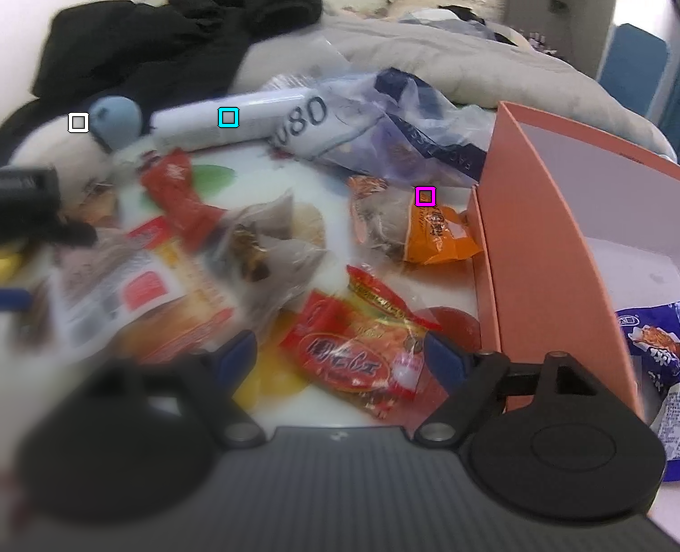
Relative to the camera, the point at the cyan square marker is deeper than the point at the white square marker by 10.2 cm.
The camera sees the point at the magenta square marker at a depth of 26.2 cm.
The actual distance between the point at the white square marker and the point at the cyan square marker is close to 17.6 cm.
